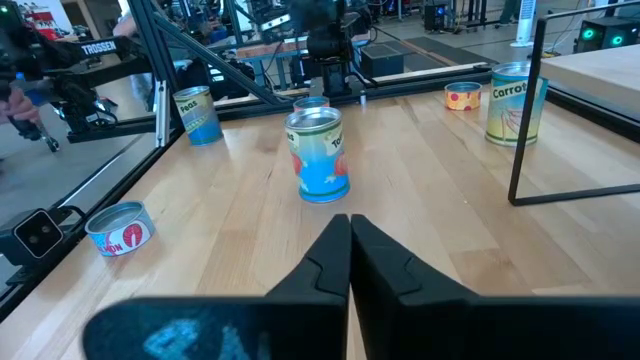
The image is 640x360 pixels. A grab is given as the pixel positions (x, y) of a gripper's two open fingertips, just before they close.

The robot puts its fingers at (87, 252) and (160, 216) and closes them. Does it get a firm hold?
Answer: Yes

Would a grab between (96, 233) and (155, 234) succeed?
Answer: Yes

